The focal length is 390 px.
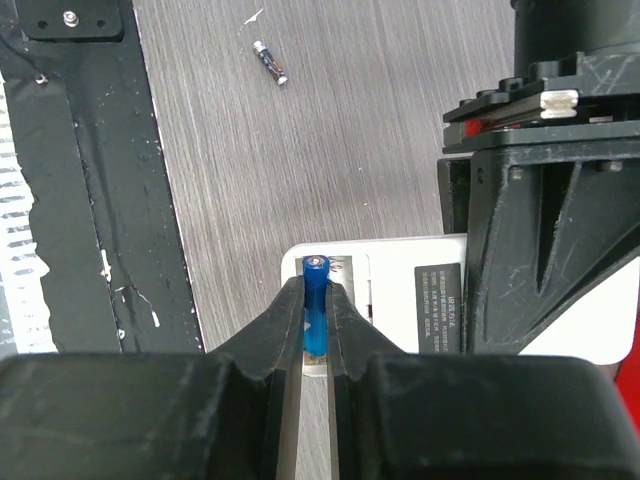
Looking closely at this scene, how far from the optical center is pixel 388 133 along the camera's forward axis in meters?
0.388

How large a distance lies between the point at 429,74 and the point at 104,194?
33.0cm

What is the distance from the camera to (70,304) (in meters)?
0.298

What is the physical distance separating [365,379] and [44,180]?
0.338 meters

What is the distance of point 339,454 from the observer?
0.067m

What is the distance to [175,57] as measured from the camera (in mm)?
330

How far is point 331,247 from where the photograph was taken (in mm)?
148

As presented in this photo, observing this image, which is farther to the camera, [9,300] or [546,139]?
[9,300]

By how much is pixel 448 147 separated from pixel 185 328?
25.8cm

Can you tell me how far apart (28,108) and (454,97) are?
0.386 metres

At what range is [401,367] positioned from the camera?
33mm

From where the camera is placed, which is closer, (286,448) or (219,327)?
(286,448)

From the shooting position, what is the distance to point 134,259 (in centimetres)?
31.4

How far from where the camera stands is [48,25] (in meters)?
0.297

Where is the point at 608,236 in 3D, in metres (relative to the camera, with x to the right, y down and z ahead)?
(0.095, -0.001, 0.128)

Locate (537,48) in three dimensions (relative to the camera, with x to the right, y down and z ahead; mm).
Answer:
(71, -63, 127)

